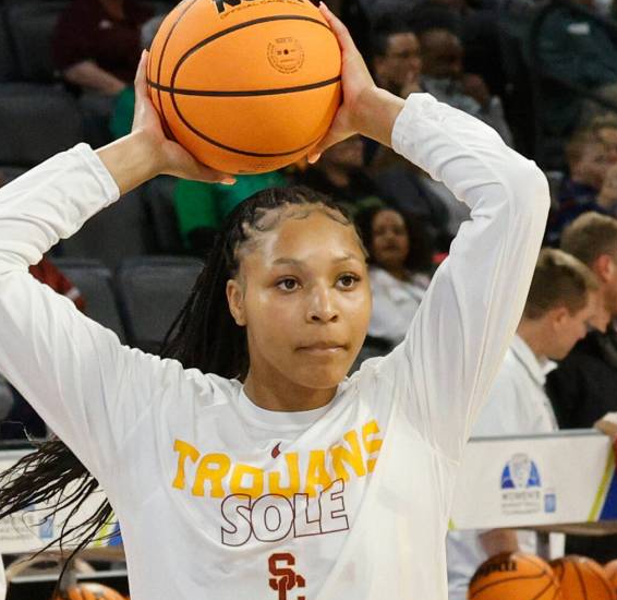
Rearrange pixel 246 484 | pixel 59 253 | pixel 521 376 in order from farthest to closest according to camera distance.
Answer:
pixel 59 253, pixel 521 376, pixel 246 484

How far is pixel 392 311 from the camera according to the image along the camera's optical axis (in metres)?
12.4

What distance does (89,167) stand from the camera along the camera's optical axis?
15.8 feet

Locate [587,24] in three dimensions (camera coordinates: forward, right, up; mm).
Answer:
(16371, 1538, 1520)

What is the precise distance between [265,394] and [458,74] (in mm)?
10808

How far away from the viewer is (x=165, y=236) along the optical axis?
45.3 ft

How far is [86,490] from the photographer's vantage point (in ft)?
18.0

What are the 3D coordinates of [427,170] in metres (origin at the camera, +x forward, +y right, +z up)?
(4.88, 0.20, 0.21)

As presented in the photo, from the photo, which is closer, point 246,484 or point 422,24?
point 246,484

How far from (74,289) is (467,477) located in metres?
3.02

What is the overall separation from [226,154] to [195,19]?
27cm

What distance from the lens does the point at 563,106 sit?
16.1 m

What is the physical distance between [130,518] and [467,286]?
0.66 metres

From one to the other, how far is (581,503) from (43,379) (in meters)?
4.69

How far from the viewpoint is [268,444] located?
4731mm

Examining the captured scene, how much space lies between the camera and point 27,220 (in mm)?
4709

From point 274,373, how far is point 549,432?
4.40 metres

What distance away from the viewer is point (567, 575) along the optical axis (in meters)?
9.25

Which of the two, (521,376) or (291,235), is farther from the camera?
(521,376)

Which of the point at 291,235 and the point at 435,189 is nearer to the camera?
the point at 291,235

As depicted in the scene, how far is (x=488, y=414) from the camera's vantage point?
9376mm

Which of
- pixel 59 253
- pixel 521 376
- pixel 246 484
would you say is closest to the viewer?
pixel 246 484

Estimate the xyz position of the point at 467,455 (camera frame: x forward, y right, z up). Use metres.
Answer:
(8.83, 0.47, -0.46)
